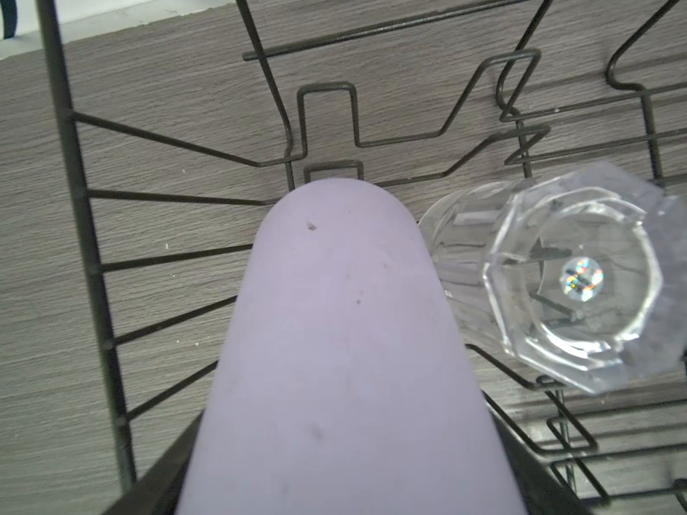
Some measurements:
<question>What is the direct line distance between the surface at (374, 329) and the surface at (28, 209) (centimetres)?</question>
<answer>30.2 centimetres.</answer>
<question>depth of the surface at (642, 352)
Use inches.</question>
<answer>3.7 inches.</answer>
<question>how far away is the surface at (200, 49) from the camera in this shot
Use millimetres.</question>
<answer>209 millimetres.</answer>
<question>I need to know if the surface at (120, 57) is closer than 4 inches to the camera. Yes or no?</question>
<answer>No.</answer>
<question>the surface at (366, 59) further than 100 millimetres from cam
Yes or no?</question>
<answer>Yes.</answer>
